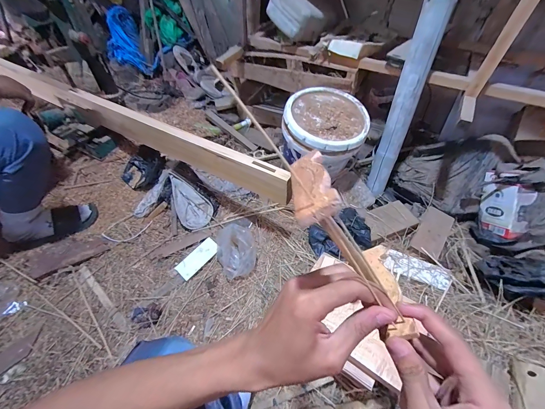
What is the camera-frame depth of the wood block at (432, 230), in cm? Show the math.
Edge pixels: (441, 211), (422, 253)
Physical size across the line of sight: about 17.6 cm
Size in pixels = sqrt((441 - 422)^2 + (253 - 211)^2) = 46 px
Focal length: about 250 px
Depth = focal length * physical size / size in pixels = 250 * 17.6 / 46 = 95.7 cm
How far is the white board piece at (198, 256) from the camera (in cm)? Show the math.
Edge pixels: (180, 275), (215, 242)
Physical size across the line of sight: about 17.2 cm
Size in pixels = sqrt((215 - 180)^2 + (275 - 242)^2) = 48 px
Depth = focal length * physical size / size in pixels = 250 * 17.2 / 48 = 89.6 cm
